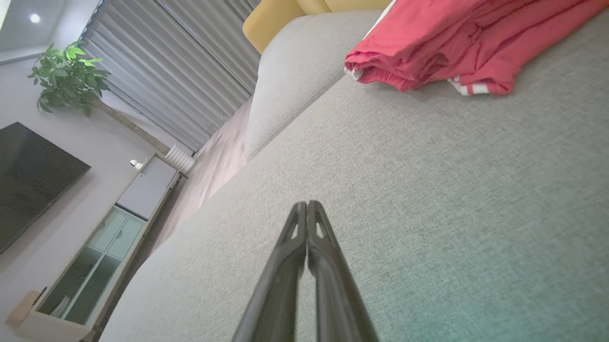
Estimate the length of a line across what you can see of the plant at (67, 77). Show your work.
Actual size ≈ 71.4 cm
Endpoints: (65, 107), (71, 43)
Apparent size = √((71 - 65)² + (107 - 43)²) = 64 px
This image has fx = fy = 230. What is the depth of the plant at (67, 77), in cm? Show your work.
Distance = focal length × actual size / apparent size = 230 × 71.4 / 64 = 256.6 cm
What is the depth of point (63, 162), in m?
2.186
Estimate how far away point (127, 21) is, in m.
2.869
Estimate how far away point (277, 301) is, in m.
0.061
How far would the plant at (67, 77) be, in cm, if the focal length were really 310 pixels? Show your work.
Distance = focal length × actual size / apparent size = 310 × 71.4 / 64 = 345.8 cm
